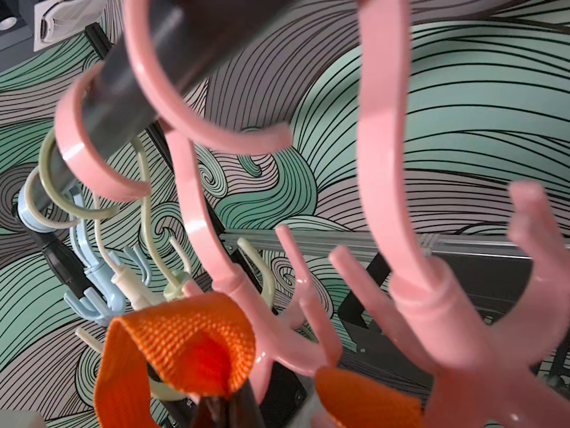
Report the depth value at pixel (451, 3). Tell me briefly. From the lens, pixel (451, 3) is about 32.4 cm away.
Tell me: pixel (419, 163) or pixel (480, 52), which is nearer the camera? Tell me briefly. Between pixel (419, 163) and pixel (480, 52), the one more in the foreground is pixel (480, 52).
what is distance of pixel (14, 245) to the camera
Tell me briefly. From the lens, pixel (14, 245) is about 60.7 cm away.
